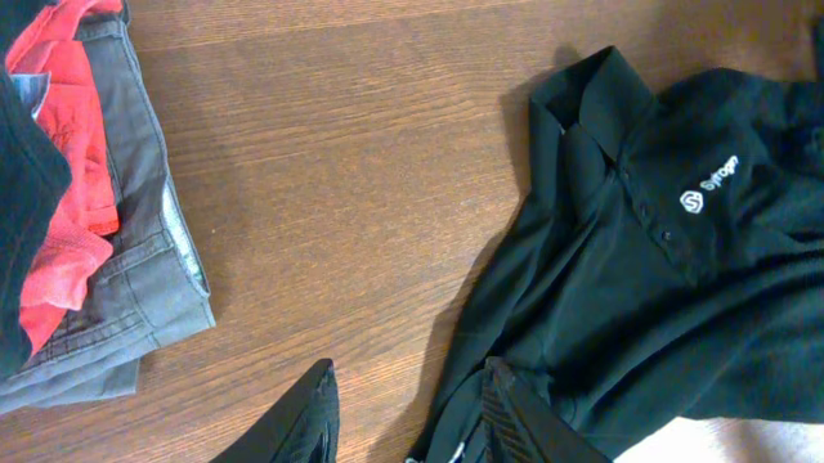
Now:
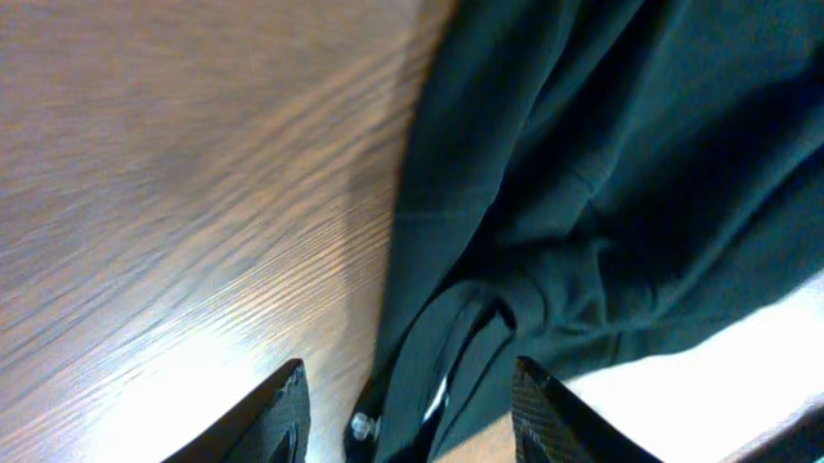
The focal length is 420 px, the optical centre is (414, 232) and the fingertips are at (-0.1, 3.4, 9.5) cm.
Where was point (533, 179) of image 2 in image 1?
[518, 337]
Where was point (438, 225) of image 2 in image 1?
[474, 340]
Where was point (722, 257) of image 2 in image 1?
[611, 398]
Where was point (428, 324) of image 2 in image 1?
[460, 398]
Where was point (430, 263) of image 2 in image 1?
[466, 359]
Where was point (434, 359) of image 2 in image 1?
[459, 427]
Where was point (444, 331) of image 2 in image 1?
[467, 408]
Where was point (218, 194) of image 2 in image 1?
[386, 313]
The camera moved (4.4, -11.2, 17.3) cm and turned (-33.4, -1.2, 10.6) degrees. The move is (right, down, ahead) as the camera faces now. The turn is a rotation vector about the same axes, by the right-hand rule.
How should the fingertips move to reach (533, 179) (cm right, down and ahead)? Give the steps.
Same point in image 1: (518, 337)
Lens distortion: small
Corrected for the turn = (518, 337) rotated by (33.4, 1.2, -10.6) degrees = (527, 62)
Shift in y = 62 − 179 = -117 px
Pixels from centre = 62 − 232 = -170 px
Depth = (focal length × move down − pixels from centre × move ahead) / shift = (420 × (-11.2) − (-170) × 17.3) / (-117) = (-4704 − (-2941)) / (-117) = -1763 / (-117) = 15.1 cm
Right of the camera = (x − centre x) × depth / focal length = (533 − 414) × 15.1 / 420 = 4.3 cm
Down from the camera = (y − centre y) × depth / focal length = (179 − 232) × 15.1 / 420 = -1.9 cm
Offset = (right, down, depth) − fingertips = (4.3, -1.9, 15.1) − (-0.1, 3.4, 9.5) = (4.4, -5.3, 5.6) cm
Between the fingers? no
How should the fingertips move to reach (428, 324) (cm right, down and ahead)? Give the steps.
Same point in image 1: (460, 398)
Lens distortion: small
Corrected for the turn = (460, 398) rotated by (33.4, 1.2, -10.6) degrees = (473, 134)
Shift in y = 134 − 324 = -190 px
Pixels from centre = 134 − 232 = -98 px
Depth = (focal length × move down − pixels from centre × move ahead) / shift = (420 × (-11.2) − (-98) × 17.3) / (-190) = (-4704 − (-1695.4)) / (-190) = -3008.6 / (-190) = 15.8 cm
Right of the camera = (x − centre x) × depth / focal length = (428 − 414) × 15.8 / 420 = 0.5 cm
Down from the camera = (y − centre y) × depth / focal length = (324 − 232) × 15.8 / 420 = 3.5 cm
Offset = (right, down, depth) − fingertips = (0.5, 3.5, 15.8) − (-0.1, 3.4, 9.5) = (0.6, 0.1, 6.3) cm
Between the fingers? no
